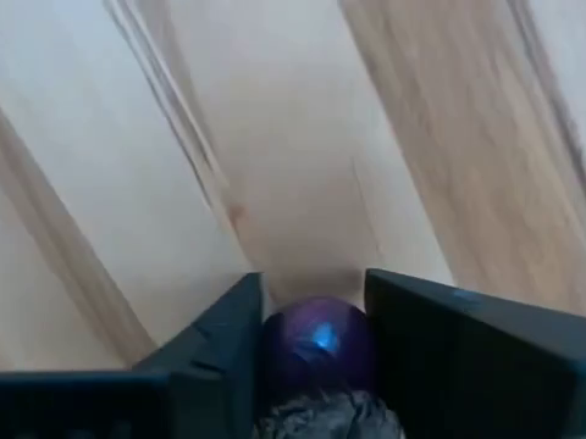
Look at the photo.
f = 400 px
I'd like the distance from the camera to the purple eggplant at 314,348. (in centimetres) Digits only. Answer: 8.5
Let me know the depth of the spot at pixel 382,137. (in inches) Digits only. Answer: 4.1
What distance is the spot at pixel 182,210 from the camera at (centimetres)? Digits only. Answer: 10.6
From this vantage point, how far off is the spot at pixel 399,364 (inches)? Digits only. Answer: 3.2
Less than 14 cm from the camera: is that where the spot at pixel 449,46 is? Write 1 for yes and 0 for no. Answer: 1
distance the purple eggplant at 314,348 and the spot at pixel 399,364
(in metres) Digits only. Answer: 0.018
